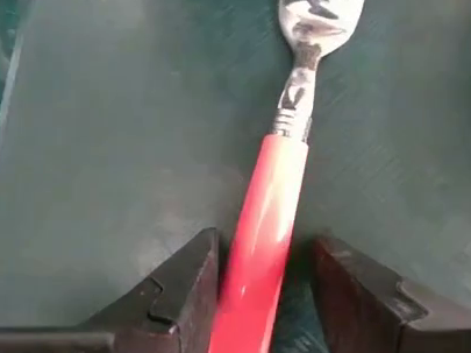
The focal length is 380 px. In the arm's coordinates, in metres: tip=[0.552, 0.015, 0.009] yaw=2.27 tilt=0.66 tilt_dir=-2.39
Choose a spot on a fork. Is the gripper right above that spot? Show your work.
Fork: at (276, 199)
Spot straight below the gripper: (272, 250)
Gap right in the image ≈ 0.000 m
Gap up in the image ≈ 0.011 m
Image right, in the arm's axes = (cos(yaw), sin(yaw)) = (cos(2.27), sin(2.27)) = (-0.644, 0.765)
Image up, in the arm's axes = (-sin(yaw), cos(yaw)) = (-0.765, -0.644)
Move = gap right × image right + gap up × image up = 0.000 × (-0.644, 0.765) + 0.011 × (-0.765, -0.644) = (-0.008, -0.007) m
Target = tip + move = (0.552, 0.015) + (-0.008, -0.007) = (0.544, 0.008) m
Length of the move = √((-0.008)² + (-0.007)²) = 0.011 m
Lined up (within 0.02 m)? 0.011 < 0.02, so yes
